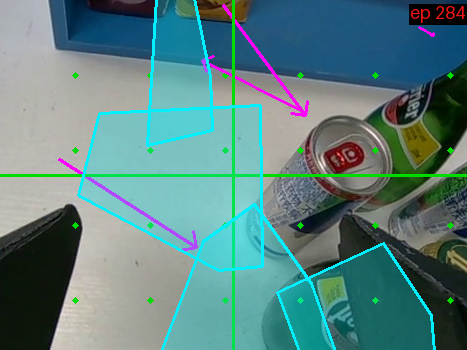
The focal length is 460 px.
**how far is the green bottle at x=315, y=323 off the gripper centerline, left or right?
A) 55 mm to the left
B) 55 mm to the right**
B) 55 mm to the right

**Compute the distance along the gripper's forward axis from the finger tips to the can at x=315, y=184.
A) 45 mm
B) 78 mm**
B) 78 mm

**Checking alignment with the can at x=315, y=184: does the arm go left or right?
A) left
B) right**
B) right

